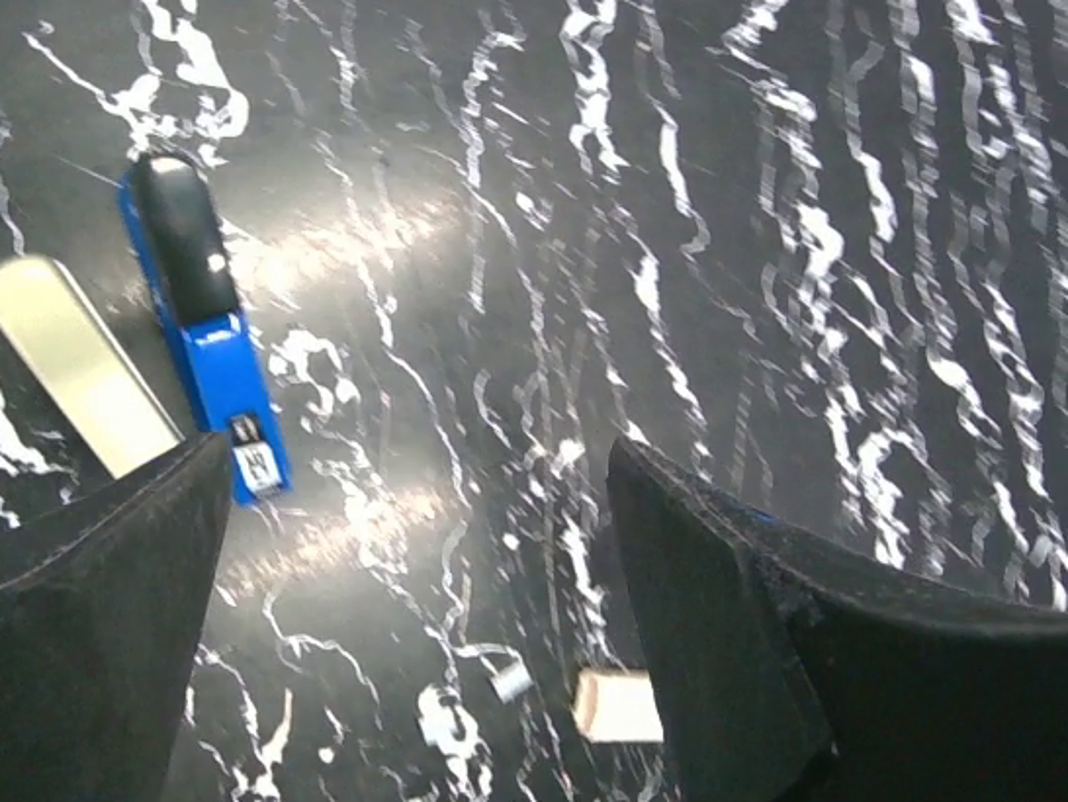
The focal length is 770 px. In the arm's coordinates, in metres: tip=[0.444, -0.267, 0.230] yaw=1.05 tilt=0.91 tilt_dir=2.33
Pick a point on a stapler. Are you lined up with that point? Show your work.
Stapler: at (218, 376)
Spot straight below the gripper: (271, 398)
Error right in the image: about -0.021 m
Error up in the image: about 0.009 m
Image right, in the arm's axes = (cos(yaw), sin(yaw)) = (cos(1.05), sin(1.05)) = (0.498, 0.867)
Image up, in the arm's axes = (-sin(yaw), cos(yaw)) = (-0.867, 0.498)
Move = error right * image right + error up * image up = -0.021 * (0.498, 0.867) + 0.009 * (-0.867, 0.498) = (-0.018, -0.014) m
Target = tip + move = (0.444, -0.267) + (-0.018, -0.014) = (0.426, -0.281) m
Distance to move = sqrt((-0.018)^2 + (-0.014)^2) = 0.023 m
Lined up (within 0.02 m)? 0.023 >= 0.02, so no
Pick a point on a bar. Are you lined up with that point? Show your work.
Bar: at (81, 364)
Spot straight below the gripper: (271, 398)
Error right in the image: about -0.071 m
Error up in the image: about 0.013 m
Image right, in the arm's axes = (cos(yaw), sin(yaw)) = (cos(1.05), sin(1.05)) = (0.498, 0.867)
Image up, in the arm's axes = (-sin(yaw), cos(yaw)) = (-0.867, 0.498)
Move = error right * image right + error up * image up = -0.071 * (0.498, 0.867) + 0.013 * (-0.867, 0.498) = (-0.047, -0.055) m
Target = tip + move = (0.444, -0.267) + (-0.047, -0.055) = (0.397, -0.322) m
Distance to move = sqrt((-0.047)^2 + (-0.055)^2) = 0.072 m
Lined up (within 0.02 m)? 0.072 >= 0.02, so no
